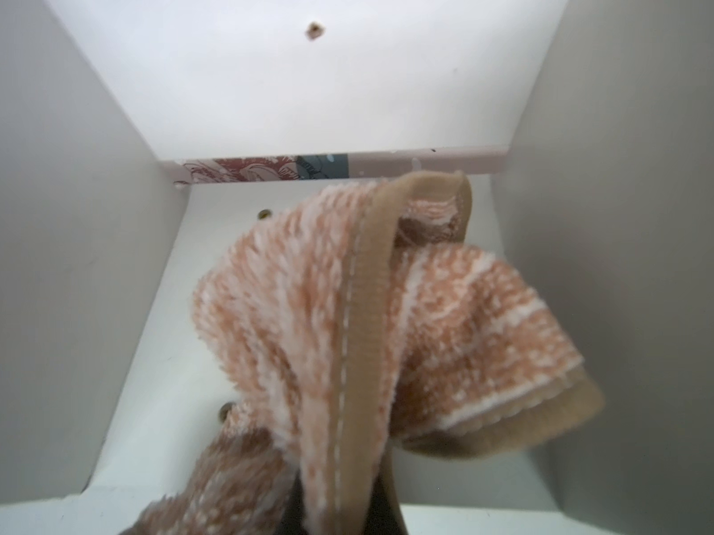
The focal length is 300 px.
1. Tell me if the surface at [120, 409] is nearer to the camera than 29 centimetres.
Yes.
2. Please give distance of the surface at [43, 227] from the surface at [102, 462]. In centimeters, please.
8.9
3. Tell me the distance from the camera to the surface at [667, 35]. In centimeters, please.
7.3
